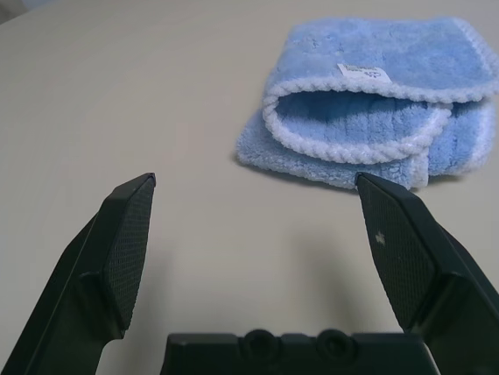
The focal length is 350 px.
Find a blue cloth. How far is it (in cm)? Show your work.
Location: (381, 100)
Opposite edges: (262, 103), (491, 103)
Size in the image = 491 - 262 = 229 px
Actual size ≈ 11.8 cm
Depth = focal length × actual size / size in the image = 350 × 11.8 / 229 = 18.0 cm
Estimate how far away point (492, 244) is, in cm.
16.0
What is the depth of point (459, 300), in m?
0.075
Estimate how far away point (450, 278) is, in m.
0.075
